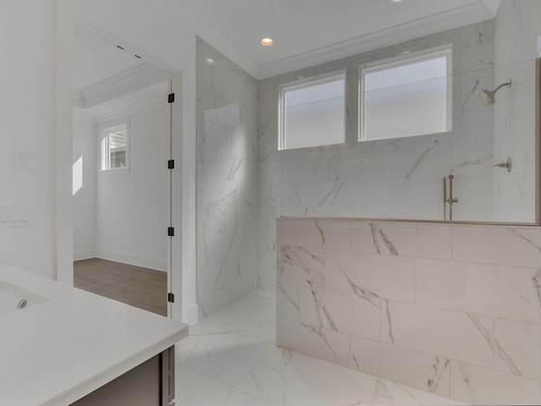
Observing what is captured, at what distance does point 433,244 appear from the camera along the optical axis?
5.05 ft

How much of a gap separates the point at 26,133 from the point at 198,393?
5.46ft

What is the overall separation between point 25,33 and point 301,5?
1.91 m

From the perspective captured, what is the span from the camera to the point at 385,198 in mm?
1985

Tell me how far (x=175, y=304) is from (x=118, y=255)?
2877mm

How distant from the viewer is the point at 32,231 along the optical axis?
1.39 metres

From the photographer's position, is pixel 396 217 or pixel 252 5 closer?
pixel 396 217

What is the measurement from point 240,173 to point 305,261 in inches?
57.1

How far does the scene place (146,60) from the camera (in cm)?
210

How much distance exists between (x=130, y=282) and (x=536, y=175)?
3.96 meters

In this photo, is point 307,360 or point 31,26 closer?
point 31,26

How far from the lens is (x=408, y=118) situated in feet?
6.87

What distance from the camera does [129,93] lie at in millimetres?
3718

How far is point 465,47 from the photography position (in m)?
2.37

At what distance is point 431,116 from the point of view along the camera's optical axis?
2014mm

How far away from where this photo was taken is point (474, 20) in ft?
7.67

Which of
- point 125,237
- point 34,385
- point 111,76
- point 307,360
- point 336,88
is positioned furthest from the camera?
point 125,237

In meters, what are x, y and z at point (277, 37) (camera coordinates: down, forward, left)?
(-1.62, 2.70, -0.06)

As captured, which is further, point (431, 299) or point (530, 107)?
point (431, 299)

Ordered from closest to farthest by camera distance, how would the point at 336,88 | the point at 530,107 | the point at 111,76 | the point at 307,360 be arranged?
the point at 530,107 < the point at 307,360 < the point at 336,88 < the point at 111,76

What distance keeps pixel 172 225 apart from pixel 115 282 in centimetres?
184

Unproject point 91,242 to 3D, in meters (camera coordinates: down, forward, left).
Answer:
(0.72, 4.91, 3.24)

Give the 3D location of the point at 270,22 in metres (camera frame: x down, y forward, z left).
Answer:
(-1.63, 2.48, 0.00)
